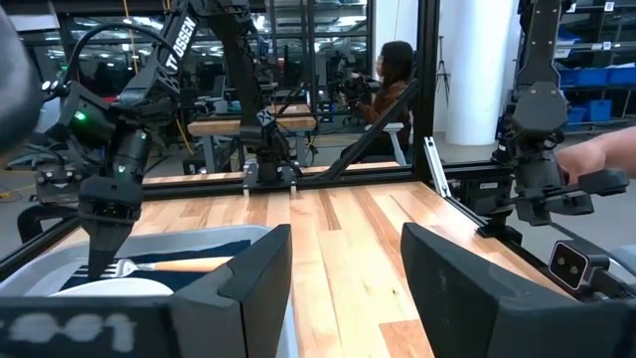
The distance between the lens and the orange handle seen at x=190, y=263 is 17.6 inches.
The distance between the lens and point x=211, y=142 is 80.4 inches.
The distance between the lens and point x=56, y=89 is 15.2 inches.
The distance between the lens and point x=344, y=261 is 18.4 inches.
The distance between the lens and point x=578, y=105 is 177.9 inches.
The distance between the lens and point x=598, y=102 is 175.2 inches.
